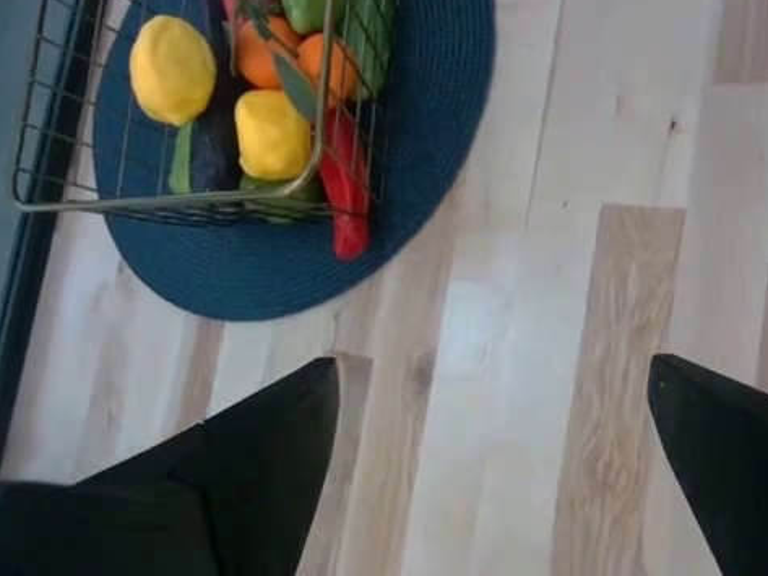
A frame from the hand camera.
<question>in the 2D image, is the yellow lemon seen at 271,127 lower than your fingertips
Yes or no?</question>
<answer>no</answer>
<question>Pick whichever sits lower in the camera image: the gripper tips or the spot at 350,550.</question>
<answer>the spot at 350,550</answer>
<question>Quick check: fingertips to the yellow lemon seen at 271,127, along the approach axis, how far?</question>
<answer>24 cm</answer>
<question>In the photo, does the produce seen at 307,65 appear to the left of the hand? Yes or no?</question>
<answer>yes</answer>
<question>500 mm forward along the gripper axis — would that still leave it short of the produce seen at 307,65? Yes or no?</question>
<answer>no</answer>
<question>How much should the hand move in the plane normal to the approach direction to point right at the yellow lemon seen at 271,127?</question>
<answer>12 cm to the left; 4 cm up</answer>
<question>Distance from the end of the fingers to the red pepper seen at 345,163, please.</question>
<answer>25 cm</answer>
